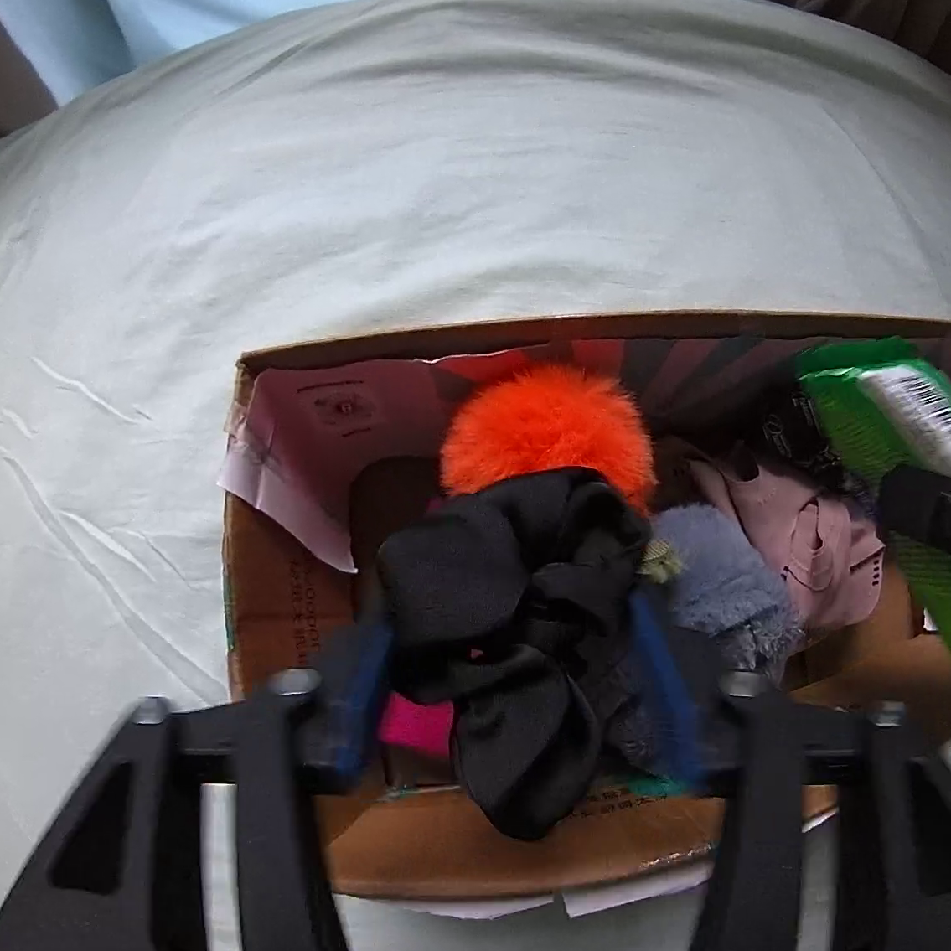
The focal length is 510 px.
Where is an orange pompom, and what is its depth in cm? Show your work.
Position in the image: (555, 416)
Edges: (452, 423), (650, 444)
Apparent span = sqrt((650 - 452)^2 + (444 - 423)^2) = 199 px
Real span: about 6.0 cm
Depth = focal length * real span / apparent span = 510 * 6.0 / 199 = 15.4 cm
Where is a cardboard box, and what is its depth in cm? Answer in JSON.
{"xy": [420, 843], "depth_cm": 13.1}
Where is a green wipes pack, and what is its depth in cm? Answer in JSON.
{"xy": [886, 404], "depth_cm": 12.6}
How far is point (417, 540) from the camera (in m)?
0.116
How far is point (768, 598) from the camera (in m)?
0.143
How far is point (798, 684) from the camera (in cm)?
19.8
